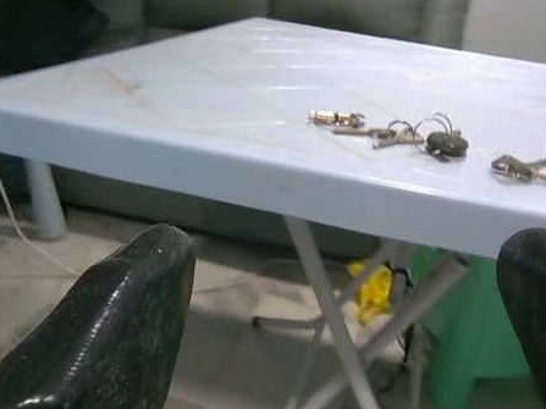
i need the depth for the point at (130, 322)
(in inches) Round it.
3 in.
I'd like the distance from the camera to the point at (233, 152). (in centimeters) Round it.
38 cm.
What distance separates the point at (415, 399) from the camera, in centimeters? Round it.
90 cm.
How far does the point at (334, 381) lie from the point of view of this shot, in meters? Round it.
0.73 m.
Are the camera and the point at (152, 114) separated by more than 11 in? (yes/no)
Yes.
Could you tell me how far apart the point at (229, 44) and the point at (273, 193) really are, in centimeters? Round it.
48 cm.
